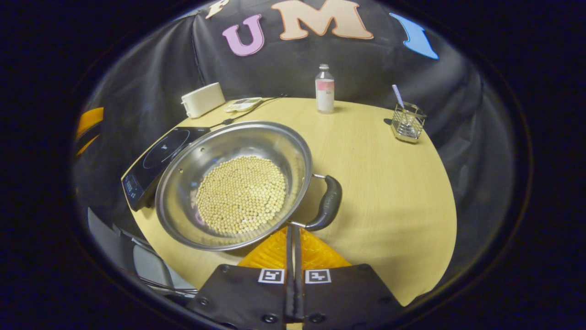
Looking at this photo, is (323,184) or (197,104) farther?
(197,104)

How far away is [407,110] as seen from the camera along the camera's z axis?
0.269 meters

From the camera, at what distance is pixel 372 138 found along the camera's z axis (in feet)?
1.127

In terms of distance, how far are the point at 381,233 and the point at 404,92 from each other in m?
0.600

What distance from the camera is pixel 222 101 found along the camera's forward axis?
2.212 ft

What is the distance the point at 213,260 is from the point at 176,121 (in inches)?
36.10

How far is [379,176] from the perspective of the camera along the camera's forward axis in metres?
0.254

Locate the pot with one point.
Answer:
(238,183)

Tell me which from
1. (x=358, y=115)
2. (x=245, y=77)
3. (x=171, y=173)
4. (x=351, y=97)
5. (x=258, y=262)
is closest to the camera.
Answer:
(x=258, y=262)

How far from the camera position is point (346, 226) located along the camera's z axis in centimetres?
19.5

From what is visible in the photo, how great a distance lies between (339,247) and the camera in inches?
6.80

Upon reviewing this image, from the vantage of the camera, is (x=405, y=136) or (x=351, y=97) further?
(x=351, y=97)

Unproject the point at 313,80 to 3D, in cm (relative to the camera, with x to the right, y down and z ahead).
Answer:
(8.5, -43.8, 53.2)

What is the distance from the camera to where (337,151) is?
319 millimetres

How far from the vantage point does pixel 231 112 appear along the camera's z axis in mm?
574

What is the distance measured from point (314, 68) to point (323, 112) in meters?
0.265

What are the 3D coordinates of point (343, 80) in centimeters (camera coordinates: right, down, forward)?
(20.4, -41.3, 48.2)

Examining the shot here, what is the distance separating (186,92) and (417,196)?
3.761ft
